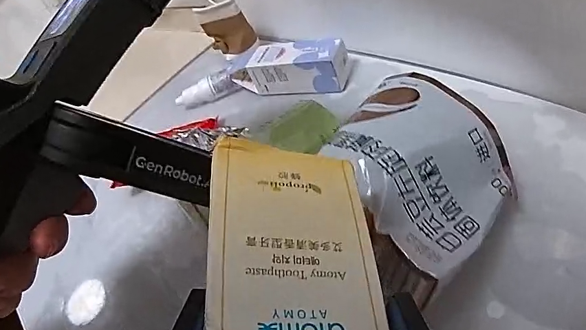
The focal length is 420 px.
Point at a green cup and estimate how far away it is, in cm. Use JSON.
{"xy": [305, 127], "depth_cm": 23.5}
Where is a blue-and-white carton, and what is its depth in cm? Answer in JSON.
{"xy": [296, 67], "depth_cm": 33.7}
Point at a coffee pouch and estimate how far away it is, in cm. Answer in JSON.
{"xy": [439, 176], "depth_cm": 17.3}
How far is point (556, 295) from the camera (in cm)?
18.2
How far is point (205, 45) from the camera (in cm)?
51.8
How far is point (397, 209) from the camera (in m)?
0.161
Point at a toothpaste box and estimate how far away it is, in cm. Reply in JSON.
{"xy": [296, 313], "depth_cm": 9.9}
